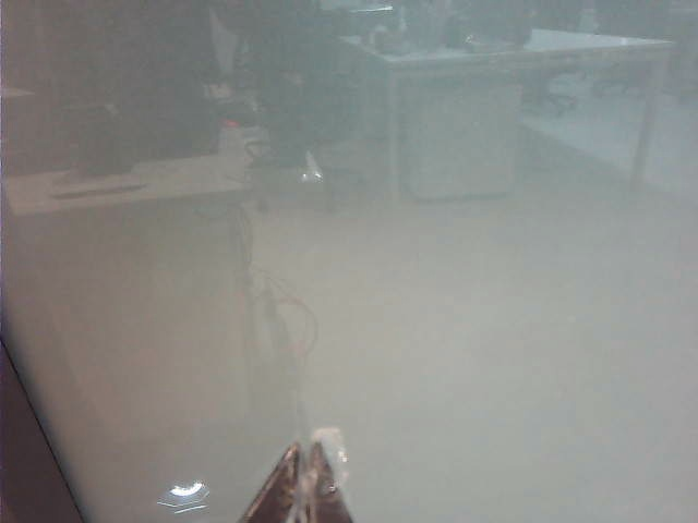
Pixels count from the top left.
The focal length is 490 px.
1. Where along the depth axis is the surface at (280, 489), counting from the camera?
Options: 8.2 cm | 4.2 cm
8.2 cm
